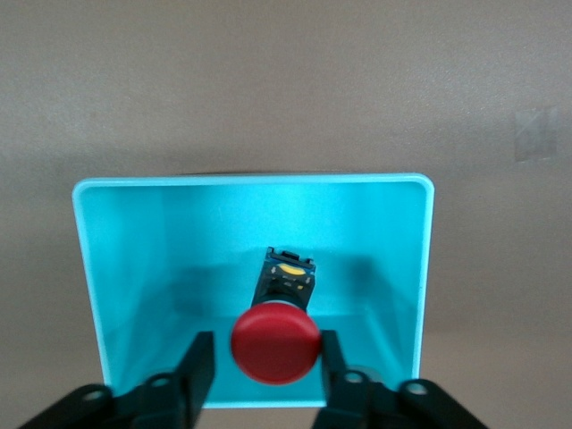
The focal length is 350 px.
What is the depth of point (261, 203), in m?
0.22
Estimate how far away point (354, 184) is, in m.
0.21
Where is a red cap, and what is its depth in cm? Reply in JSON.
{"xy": [274, 341], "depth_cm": 15.7}
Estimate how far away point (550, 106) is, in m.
0.20
